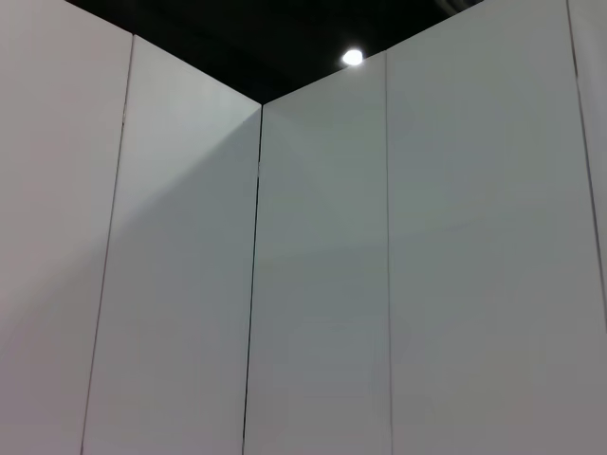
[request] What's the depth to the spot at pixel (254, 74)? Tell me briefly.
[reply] In camera coordinates, the spot at pixel (254, 74) has a depth of 367 centimetres.
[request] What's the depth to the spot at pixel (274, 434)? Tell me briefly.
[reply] In camera coordinates, the spot at pixel (274, 434) has a depth of 125 centimetres.
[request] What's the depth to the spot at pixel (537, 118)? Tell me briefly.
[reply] In camera coordinates, the spot at pixel (537, 118) has a depth of 100 centimetres.
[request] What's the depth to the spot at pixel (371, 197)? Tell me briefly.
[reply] In camera coordinates, the spot at pixel (371, 197) has a depth of 121 centimetres.
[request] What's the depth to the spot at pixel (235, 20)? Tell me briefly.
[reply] In camera coordinates, the spot at pixel (235, 20) has a depth of 346 centimetres.
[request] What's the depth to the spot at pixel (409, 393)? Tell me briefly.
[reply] In camera coordinates, the spot at pixel (409, 393) has a depth of 105 centimetres.
